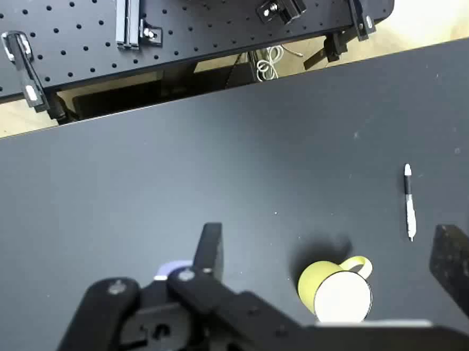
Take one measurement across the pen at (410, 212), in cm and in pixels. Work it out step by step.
True size ≈ 14.1 cm
Opposite edges: (407, 163), (412, 241)
Size in pixels = √((412 - 407)² + (241 - 163)²) = 78 px
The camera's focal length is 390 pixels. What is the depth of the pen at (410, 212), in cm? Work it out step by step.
Distance from the camera = focal length × true size / size in pixels = 390 × 14.1 / 78 = 70.5 cm
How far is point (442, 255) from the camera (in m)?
0.153
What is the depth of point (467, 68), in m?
0.720
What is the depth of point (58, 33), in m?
0.538
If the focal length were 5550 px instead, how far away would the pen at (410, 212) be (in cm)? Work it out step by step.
Distance from the camera = focal length × true size / size in pixels = 5550 × 14.1 / 78 = 1003.3 cm
